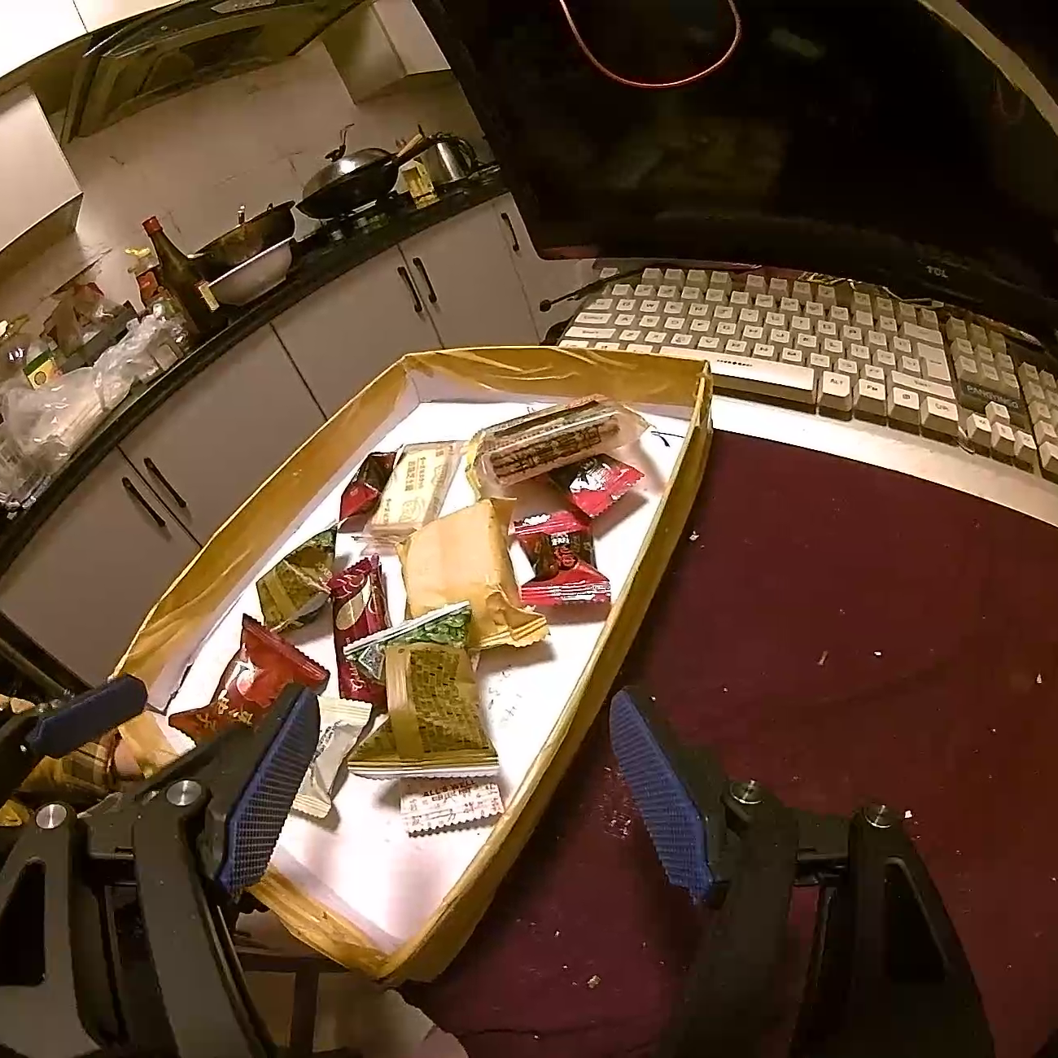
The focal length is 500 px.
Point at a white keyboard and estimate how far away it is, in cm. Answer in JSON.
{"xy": [839, 351], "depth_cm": 22.2}
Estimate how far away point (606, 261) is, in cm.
36.5
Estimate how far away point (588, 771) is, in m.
0.163
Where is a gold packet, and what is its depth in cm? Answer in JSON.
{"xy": [432, 732], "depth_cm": 15.5}
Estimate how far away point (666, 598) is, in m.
0.199
